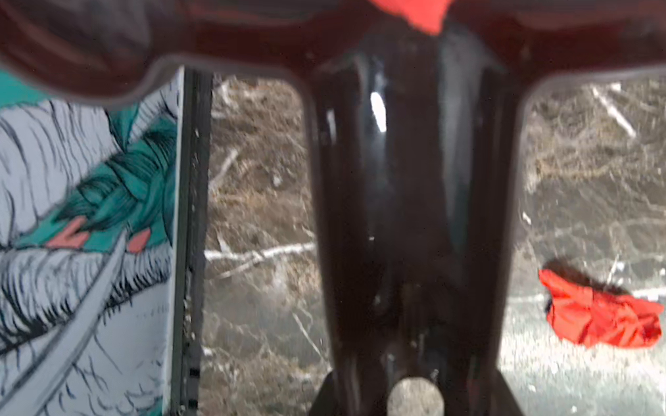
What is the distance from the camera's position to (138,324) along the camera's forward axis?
0.479 m

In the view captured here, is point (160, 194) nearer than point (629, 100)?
No

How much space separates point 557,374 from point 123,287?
388mm

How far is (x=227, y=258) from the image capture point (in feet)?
1.450

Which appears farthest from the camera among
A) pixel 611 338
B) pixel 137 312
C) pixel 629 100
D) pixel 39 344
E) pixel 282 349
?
pixel 137 312

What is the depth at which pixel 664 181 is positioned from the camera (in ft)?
1.057

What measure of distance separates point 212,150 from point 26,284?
0.507 feet

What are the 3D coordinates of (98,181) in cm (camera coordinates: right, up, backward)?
(-18.3, 2.5, -40.0)

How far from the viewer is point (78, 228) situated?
1.276 feet

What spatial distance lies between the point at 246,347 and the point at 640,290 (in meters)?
0.351

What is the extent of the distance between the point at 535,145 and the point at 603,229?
87 millimetres

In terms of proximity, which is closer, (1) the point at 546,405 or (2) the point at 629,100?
(2) the point at 629,100

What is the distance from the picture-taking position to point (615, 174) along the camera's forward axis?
33.2 cm

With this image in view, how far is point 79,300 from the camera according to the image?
0.405 meters

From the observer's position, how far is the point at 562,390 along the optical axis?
0.376 meters

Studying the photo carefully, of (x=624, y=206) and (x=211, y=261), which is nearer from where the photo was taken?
(x=624, y=206)

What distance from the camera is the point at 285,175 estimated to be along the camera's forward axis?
0.413 meters

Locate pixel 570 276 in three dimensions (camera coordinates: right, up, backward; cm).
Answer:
(20.2, -5.5, -35.8)

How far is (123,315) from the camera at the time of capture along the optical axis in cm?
45.6

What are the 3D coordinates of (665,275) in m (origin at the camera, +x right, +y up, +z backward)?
(0.276, -0.054, -0.335)

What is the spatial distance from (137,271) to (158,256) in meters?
0.030

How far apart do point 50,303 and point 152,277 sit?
0.115 meters

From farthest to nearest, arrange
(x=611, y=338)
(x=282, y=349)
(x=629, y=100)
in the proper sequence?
1. (x=282, y=349)
2. (x=611, y=338)
3. (x=629, y=100)
